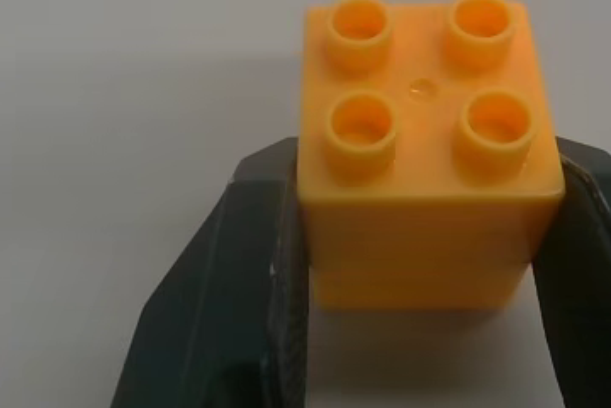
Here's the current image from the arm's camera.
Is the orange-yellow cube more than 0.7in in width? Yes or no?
Yes.
